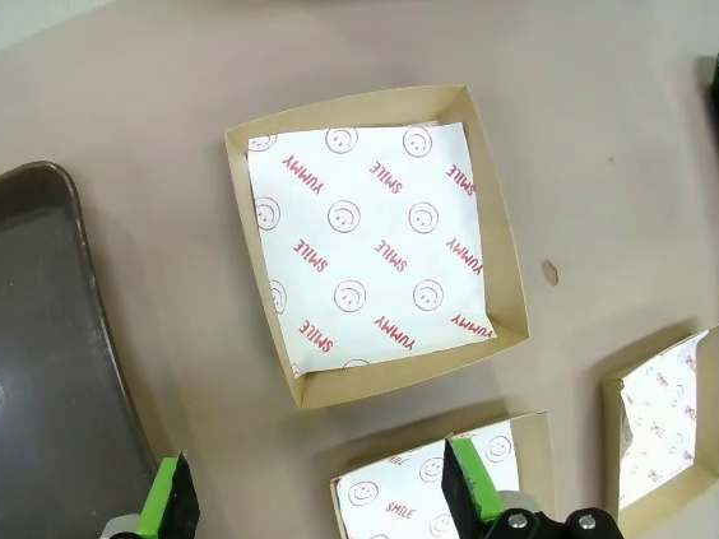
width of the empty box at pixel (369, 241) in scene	13.8 cm.
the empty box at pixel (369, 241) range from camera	25.6 cm.
